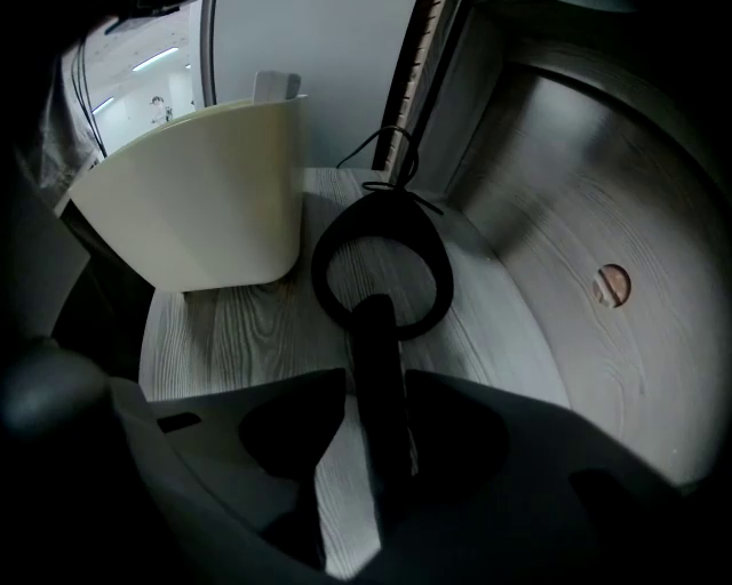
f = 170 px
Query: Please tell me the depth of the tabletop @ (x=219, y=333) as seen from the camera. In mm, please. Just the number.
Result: 110
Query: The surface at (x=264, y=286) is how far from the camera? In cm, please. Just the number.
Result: 14.1
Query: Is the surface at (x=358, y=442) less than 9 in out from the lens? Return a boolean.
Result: true
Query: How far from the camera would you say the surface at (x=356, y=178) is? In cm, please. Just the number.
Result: 27.8
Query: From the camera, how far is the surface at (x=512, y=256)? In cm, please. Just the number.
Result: 21.5
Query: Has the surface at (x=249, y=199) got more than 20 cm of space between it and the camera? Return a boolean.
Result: false
